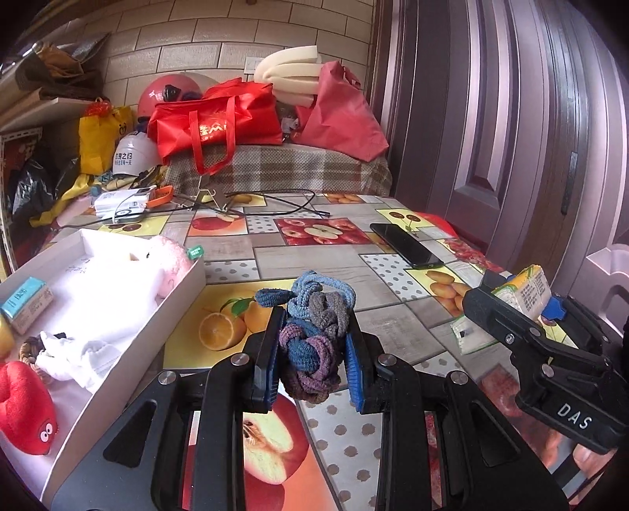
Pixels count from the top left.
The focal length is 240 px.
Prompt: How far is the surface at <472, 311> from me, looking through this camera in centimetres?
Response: 10.7 centimetres

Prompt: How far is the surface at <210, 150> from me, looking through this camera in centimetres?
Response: 59.9 centimetres

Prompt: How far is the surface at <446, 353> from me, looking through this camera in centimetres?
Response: 20.8 centimetres

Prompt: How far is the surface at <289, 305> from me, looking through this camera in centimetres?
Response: 11.4 centimetres

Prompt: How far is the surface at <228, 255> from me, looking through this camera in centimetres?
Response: 32.5 centimetres

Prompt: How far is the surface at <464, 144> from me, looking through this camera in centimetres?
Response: 67.0 centimetres

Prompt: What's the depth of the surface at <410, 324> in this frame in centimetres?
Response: 24.7 centimetres

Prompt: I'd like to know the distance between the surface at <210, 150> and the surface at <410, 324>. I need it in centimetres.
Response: 65.2 centimetres

